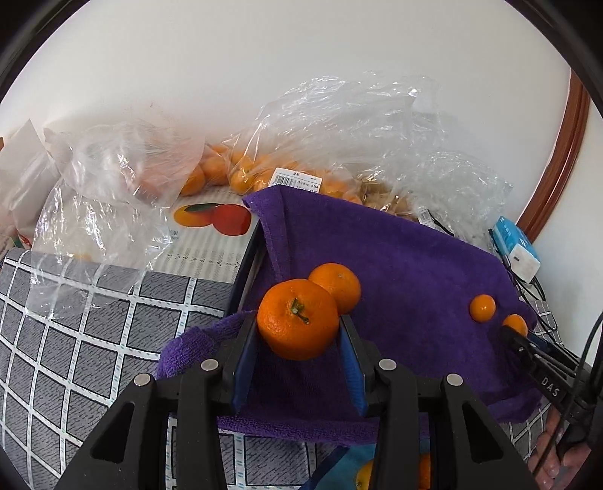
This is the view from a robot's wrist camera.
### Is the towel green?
No, the towel is purple.

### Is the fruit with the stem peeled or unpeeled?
Unpeeled

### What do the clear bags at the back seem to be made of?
They seem to be made of thin, transparent plastic.

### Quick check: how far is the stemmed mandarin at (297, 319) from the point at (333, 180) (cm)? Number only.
21.2

